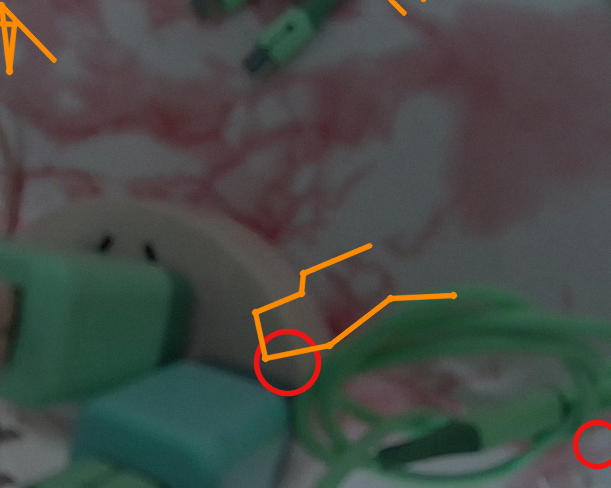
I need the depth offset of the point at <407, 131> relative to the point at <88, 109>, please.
-2.4 centimetres
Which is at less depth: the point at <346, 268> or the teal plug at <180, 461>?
the teal plug at <180, 461>
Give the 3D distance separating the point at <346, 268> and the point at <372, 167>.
2.5 centimetres
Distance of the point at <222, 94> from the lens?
16.2 centimetres
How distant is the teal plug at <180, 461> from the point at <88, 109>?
12.0 centimetres
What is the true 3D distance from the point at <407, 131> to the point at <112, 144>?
8.3 centimetres
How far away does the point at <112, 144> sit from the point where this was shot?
17.1 centimetres
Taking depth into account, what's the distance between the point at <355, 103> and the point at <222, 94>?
3.6 centimetres
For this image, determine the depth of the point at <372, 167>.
15.1 centimetres
